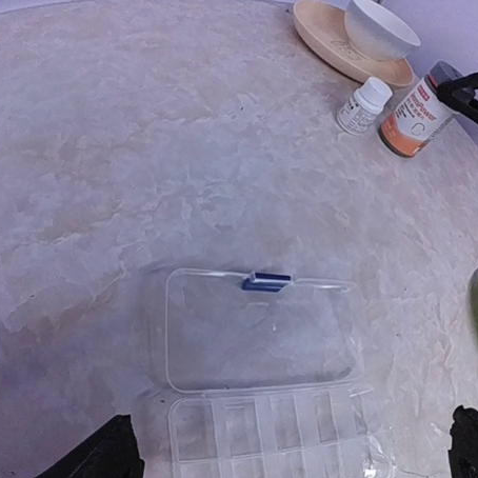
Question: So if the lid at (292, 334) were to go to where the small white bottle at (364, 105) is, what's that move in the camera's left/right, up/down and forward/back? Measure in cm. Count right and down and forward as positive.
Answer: [+7.2, -19.4, +10.9]

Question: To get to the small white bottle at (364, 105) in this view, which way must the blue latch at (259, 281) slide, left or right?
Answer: right

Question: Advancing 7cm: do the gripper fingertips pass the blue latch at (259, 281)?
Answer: no

